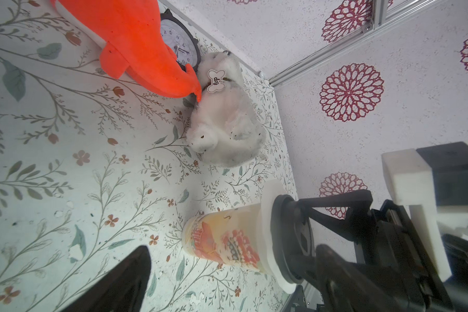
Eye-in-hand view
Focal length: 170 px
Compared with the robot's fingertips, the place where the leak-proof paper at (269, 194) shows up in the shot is higher.
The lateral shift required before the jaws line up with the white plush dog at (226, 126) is 1.7 centimeters to the left.
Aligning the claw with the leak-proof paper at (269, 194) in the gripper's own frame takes 3.8 centimeters to the right and 4.6 centimeters down.
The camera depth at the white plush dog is 27.8 centimeters.
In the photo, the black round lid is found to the right of the gripper.
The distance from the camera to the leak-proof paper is 20.8 centimeters.
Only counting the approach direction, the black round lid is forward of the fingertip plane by 6.8 centimeters.
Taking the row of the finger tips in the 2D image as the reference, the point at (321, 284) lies below it.
